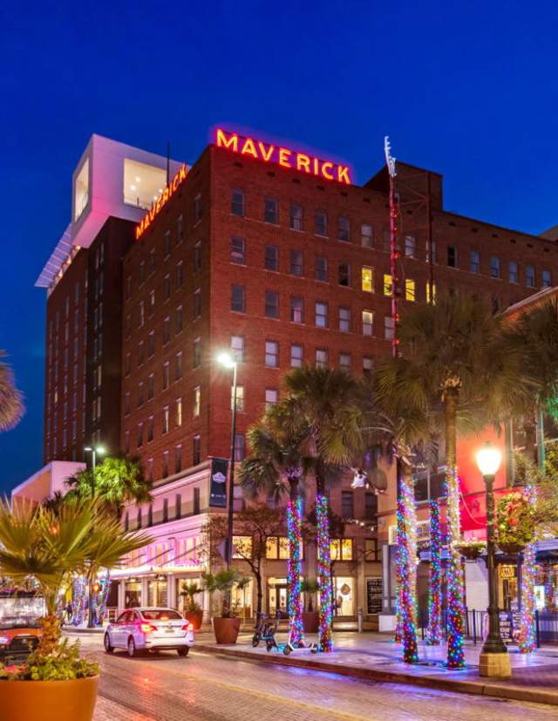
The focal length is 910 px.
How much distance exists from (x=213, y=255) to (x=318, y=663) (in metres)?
40.6

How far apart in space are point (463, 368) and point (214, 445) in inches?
1533

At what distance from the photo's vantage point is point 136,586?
73062 millimetres

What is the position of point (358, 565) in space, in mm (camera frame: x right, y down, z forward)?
(5640, 14485, 64250)

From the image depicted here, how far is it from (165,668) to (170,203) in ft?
170

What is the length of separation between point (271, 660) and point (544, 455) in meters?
11.4

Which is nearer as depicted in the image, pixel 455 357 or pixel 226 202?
pixel 455 357

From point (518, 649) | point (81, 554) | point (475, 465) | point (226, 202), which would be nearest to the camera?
point (81, 554)

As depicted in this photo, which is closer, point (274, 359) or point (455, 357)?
point (455, 357)

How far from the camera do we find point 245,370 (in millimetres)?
62281

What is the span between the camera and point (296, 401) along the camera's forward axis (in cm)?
2952

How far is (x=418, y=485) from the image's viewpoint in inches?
1586

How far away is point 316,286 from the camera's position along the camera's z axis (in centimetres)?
6725

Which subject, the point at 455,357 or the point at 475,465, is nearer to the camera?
the point at 455,357

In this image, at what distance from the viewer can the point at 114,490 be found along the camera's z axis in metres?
62.4

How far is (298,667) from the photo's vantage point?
2512 cm

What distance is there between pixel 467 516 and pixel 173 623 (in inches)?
495

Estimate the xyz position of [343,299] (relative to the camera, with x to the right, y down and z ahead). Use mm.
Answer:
(4817, -4588, 68312)

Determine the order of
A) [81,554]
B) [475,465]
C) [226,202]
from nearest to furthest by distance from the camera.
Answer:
[81,554] < [475,465] < [226,202]

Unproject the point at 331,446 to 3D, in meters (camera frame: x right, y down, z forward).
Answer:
(1.48, 2.42, 25.52)

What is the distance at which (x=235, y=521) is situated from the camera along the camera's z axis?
57.2 m

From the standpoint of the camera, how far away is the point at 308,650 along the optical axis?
2909 centimetres

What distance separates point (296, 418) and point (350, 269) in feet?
132
